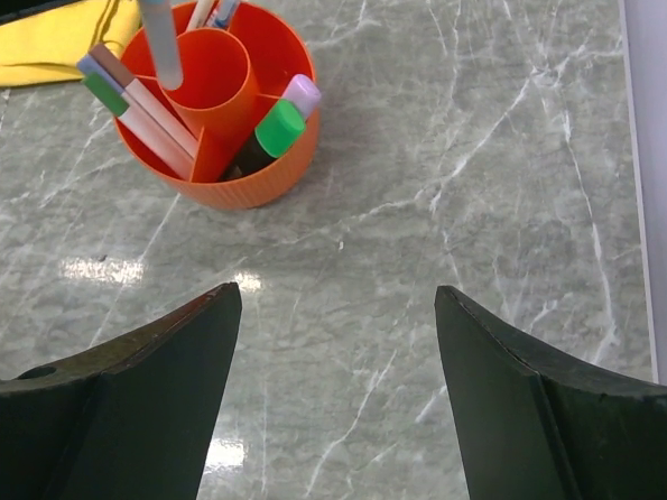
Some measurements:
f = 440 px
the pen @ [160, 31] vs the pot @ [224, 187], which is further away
The pot is the farther one.

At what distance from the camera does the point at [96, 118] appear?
Roughly 0.428 metres from the viewpoint.

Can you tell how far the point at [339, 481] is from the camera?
The point at [339, 481] sits about 0.348 metres away.

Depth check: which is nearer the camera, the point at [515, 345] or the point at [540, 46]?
Looks like the point at [515, 345].

